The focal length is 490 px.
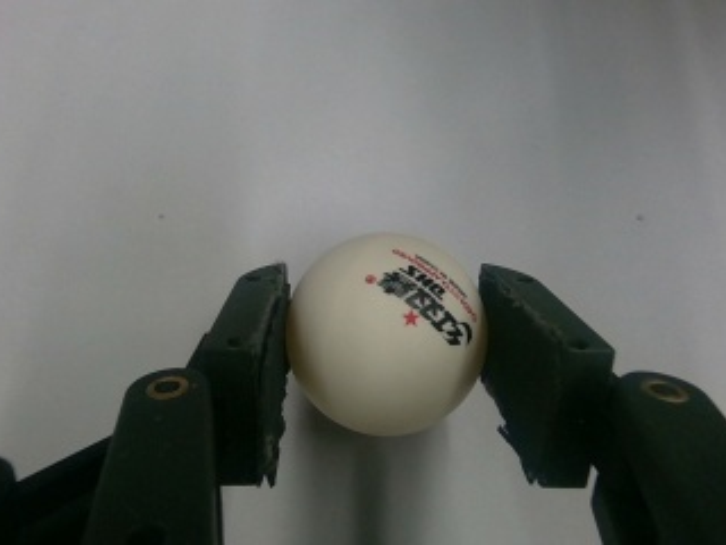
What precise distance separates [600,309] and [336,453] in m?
0.081

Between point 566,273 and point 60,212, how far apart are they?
14.7 centimetres

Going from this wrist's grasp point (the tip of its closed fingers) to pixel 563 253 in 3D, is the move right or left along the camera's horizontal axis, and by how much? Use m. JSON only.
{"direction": "right", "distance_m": 0.053}

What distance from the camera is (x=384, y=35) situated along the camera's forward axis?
0.538 ft

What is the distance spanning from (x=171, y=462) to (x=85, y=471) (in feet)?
0.058

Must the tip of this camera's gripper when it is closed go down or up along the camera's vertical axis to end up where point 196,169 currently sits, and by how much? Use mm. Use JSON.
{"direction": "up", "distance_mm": 39}

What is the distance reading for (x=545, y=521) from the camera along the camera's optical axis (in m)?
0.121

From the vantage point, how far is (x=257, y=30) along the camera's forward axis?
162 millimetres

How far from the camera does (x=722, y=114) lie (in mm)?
160

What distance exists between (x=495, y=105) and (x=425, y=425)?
11.3 cm

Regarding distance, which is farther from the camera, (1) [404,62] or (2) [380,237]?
(1) [404,62]

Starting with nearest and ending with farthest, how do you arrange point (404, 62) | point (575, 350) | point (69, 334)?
point (575, 350) → point (69, 334) → point (404, 62)

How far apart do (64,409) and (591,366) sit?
123mm

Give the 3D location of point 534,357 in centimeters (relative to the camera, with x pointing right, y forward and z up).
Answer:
(2.6, 7.5, -1.3)

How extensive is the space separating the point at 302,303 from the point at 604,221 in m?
0.106

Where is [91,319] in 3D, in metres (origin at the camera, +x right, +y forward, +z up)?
(-0.074, 0.130, -0.013)

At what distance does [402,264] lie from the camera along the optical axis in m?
0.075

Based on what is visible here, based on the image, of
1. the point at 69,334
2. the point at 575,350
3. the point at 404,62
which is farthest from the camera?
the point at 404,62

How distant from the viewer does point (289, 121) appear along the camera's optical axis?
0.152 metres

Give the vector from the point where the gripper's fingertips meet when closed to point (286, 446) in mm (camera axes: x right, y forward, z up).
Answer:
(-23, 9, -36)

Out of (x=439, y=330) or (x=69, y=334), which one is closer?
(x=439, y=330)

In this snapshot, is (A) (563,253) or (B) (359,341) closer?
(B) (359,341)

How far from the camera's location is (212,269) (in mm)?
136

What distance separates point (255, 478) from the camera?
0.073 m

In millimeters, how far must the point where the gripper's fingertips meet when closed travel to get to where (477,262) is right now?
40

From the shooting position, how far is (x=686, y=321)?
13.8 cm

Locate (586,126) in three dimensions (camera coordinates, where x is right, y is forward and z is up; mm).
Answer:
(70, 156, 46)
